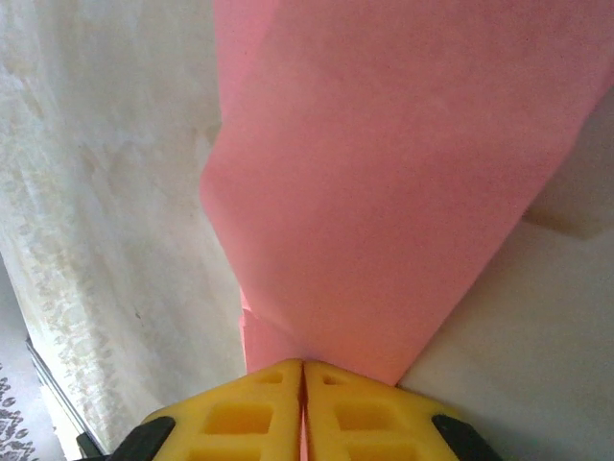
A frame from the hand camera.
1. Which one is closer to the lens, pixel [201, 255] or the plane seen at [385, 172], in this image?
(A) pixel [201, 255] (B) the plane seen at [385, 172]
B
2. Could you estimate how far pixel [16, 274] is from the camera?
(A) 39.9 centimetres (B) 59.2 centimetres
A
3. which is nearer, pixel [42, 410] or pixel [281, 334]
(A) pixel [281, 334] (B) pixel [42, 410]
A
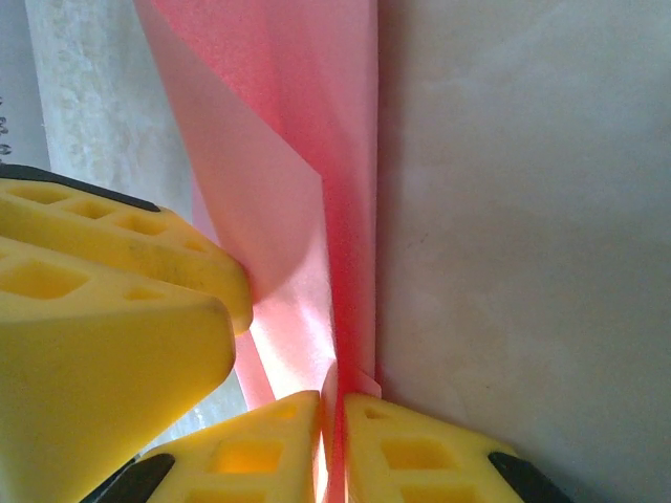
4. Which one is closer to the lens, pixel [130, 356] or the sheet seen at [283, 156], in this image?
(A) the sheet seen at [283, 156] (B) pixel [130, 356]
B
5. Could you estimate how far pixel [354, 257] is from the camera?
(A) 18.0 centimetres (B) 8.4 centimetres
B
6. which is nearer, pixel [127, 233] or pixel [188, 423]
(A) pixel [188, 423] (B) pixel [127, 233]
B
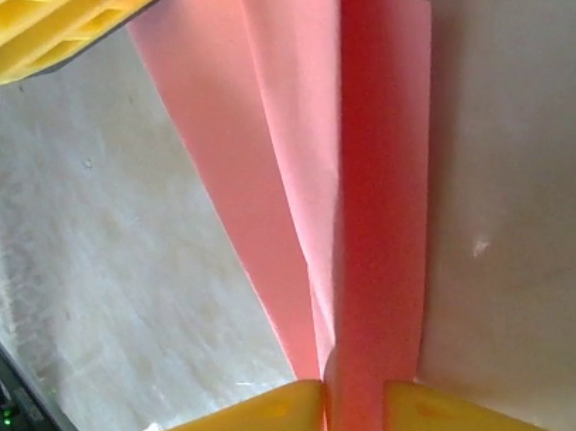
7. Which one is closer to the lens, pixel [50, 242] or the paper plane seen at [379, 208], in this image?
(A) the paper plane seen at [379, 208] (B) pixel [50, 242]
A
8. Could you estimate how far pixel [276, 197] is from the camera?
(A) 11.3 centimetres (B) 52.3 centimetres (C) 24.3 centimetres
A
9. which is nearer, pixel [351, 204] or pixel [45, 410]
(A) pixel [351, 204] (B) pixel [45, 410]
A
